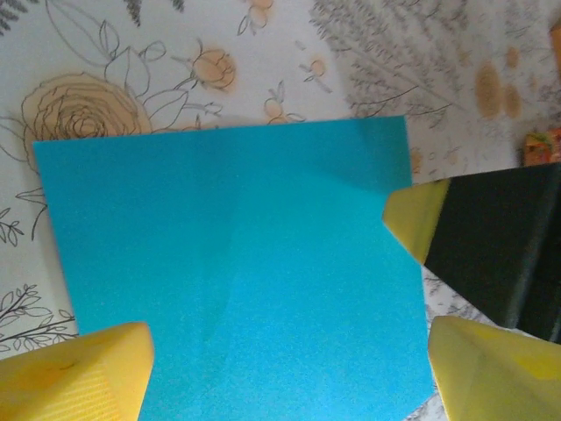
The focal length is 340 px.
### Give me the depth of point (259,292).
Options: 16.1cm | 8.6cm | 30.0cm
16.1cm

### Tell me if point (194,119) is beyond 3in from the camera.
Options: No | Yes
Yes

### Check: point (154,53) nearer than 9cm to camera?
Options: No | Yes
No

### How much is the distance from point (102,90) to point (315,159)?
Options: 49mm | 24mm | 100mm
100mm

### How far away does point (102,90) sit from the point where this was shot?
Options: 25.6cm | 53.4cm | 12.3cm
12.3cm

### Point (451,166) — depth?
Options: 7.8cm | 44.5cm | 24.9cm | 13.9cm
24.9cm

